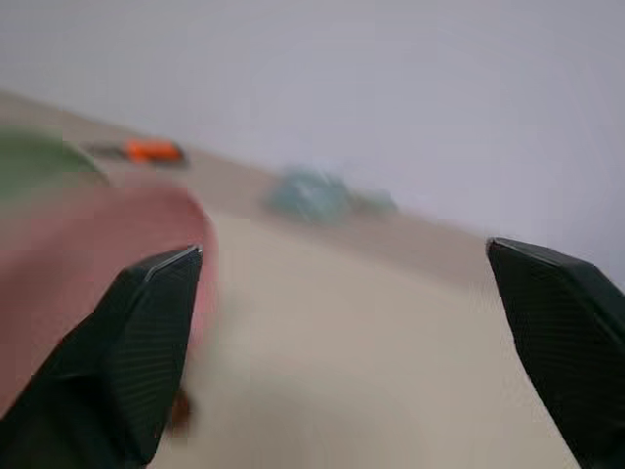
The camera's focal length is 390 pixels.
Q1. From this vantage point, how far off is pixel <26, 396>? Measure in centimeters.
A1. 5.7 centimeters

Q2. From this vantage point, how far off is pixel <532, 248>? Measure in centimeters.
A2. 9.0 centimeters

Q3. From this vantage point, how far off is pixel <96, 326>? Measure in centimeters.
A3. 6.2 centimeters

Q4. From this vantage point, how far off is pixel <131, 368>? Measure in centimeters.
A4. 6.2 centimeters

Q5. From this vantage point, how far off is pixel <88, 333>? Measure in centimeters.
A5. 6.1 centimeters

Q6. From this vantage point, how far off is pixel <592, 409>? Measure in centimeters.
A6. 6.5 centimeters

